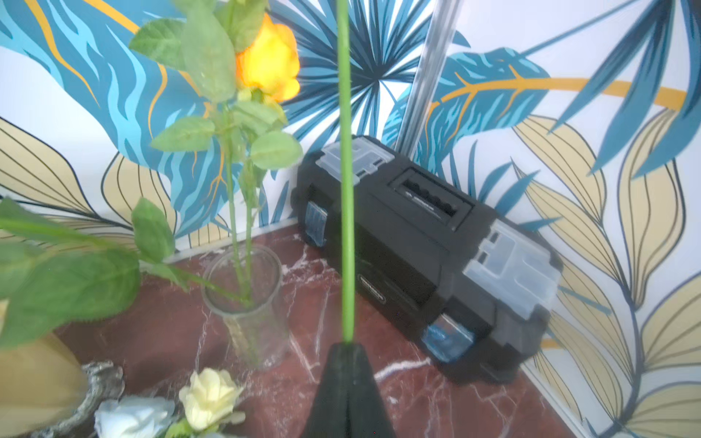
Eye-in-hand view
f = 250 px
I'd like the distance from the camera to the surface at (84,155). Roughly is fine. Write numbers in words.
thirty-four centimetres

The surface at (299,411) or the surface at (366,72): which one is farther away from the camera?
the surface at (366,72)

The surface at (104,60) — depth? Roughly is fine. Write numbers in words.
twenty-nine centimetres

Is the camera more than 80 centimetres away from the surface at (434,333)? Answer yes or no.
no

